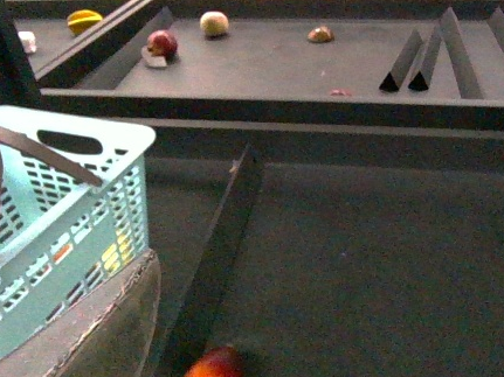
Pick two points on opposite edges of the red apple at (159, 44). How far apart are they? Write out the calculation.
Physical span: about 7.7 cm
Endpoints: (147, 44), (177, 44)
Apparent span = 177 - 147 = 30 px
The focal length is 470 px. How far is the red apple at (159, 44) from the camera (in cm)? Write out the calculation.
Distance = focal length * physical span / apparent span = 470 * 7.7 / 30 = 120.6 cm
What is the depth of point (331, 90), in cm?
109.3
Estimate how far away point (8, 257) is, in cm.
36.4
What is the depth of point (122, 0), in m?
1.586
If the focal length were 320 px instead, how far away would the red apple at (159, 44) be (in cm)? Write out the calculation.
Distance = focal length * physical span / apparent span = 320 * 7.7 / 30 = 82.1 cm
